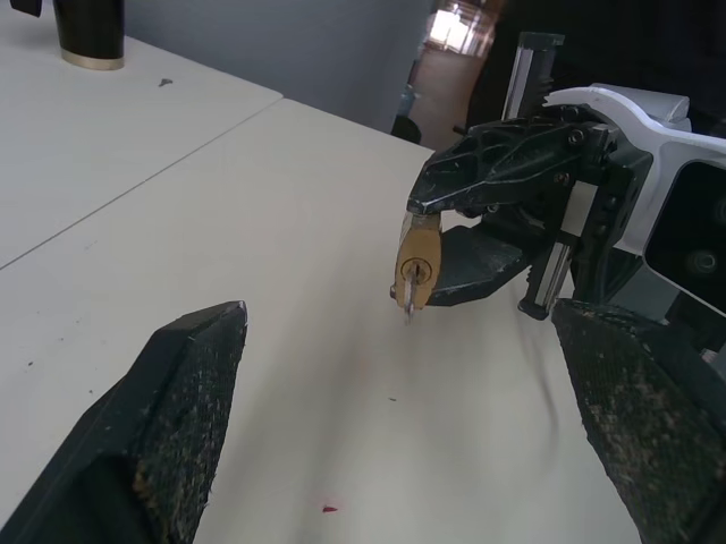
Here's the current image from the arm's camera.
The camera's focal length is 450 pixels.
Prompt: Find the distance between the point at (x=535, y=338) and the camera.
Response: ~339 millimeters

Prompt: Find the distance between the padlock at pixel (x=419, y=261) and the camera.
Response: ~123 millimeters

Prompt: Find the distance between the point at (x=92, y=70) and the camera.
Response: ~500 millimeters

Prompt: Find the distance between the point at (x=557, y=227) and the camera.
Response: ~161 millimeters

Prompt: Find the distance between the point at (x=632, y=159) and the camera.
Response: ~140 millimeters

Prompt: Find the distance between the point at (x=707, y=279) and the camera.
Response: ~141 millimeters

